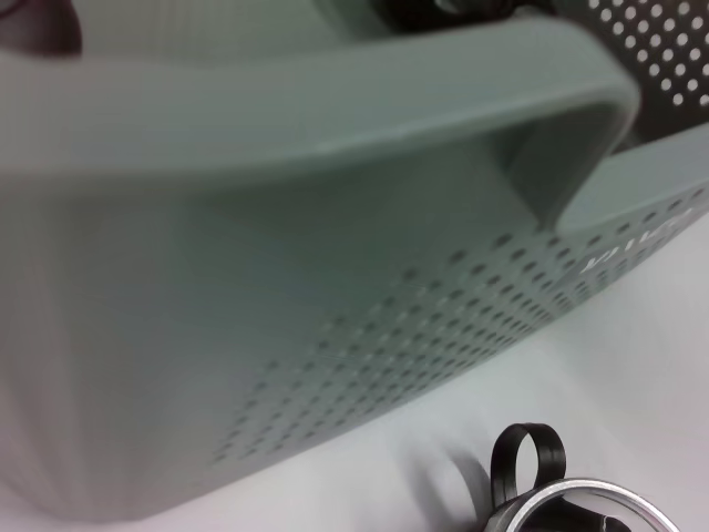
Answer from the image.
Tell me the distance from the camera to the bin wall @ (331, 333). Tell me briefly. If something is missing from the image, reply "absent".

Depth: 11.9 cm.

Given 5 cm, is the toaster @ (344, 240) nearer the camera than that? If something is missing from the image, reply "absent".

absent

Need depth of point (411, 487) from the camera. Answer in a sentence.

Point (411, 487) sits about 23.5 cm away.

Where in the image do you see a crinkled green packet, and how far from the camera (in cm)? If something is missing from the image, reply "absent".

absent

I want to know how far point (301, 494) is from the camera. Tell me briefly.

Approximately 22.3 cm.

